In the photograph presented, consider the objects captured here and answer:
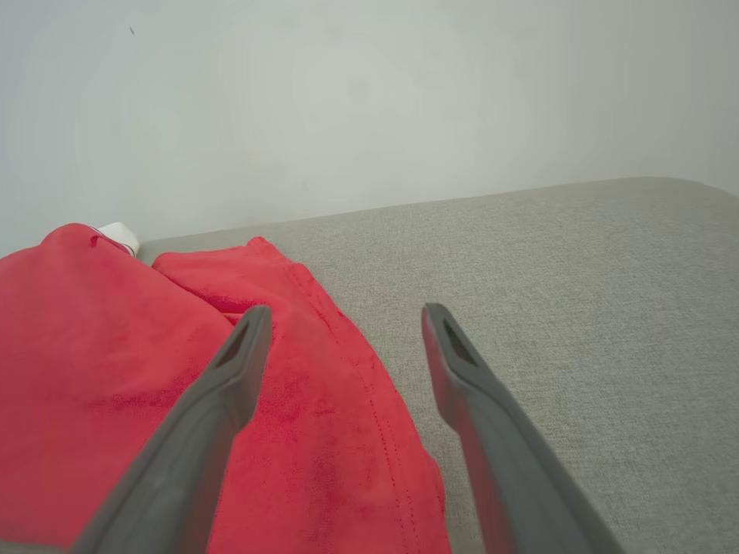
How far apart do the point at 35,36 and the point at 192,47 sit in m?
0.232

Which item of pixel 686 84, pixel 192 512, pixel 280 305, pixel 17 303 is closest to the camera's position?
pixel 192 512

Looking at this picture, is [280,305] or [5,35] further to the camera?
[5,35]

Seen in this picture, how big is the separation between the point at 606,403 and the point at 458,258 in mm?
155

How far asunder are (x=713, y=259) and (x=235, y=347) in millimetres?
331

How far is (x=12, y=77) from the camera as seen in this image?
21.30 inches

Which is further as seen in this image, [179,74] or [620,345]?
[179,74]

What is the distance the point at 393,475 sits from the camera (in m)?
0.164

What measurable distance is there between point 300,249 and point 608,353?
26.2cm

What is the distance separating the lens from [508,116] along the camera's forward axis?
0.544m

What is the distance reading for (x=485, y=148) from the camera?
56.6 cm

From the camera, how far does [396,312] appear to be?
257 millimetres

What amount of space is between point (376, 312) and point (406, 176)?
14.94 inches

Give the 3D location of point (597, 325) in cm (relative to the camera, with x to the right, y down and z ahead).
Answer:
(13.6, 2.9, 22.3)

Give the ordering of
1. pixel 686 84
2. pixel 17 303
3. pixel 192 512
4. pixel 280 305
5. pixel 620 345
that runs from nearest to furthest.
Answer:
1. pixel 192 512
2. pixel 620 345
3. pixel 280 305
4. pixel 17 303
5. pixel 686 84

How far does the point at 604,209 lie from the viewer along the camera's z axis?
355 millimetres

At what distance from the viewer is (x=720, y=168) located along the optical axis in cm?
55.5

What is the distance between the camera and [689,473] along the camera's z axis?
0.488 feet

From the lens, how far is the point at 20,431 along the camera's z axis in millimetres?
205

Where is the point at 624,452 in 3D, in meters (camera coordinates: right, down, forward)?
(0.113, 0.078, 0.160)

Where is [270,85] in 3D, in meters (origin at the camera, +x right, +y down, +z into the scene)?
(-0.139, -0.268, 0.539)

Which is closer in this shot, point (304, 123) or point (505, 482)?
point (505, 482)

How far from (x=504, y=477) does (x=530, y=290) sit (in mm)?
218
